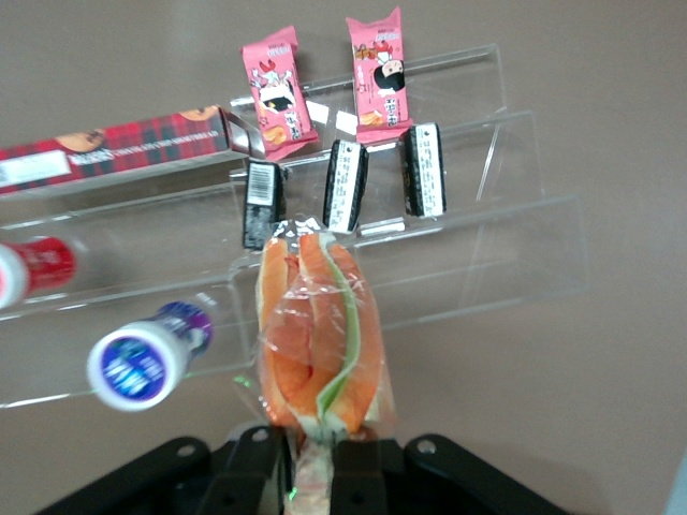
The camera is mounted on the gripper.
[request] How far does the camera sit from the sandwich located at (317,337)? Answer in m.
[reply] It's roughly 0.135 meters from the lens.
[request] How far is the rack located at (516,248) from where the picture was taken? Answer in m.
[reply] It's 0.483 meters away.
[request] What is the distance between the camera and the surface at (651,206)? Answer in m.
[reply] The surface at (651,206) sits about 0.476 meters away.
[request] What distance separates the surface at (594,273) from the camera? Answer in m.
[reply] Close to 0.486 meters.
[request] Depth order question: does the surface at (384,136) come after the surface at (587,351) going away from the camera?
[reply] No
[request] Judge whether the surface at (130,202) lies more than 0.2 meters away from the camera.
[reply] Yes
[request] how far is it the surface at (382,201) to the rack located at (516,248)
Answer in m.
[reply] ~0.167 meters
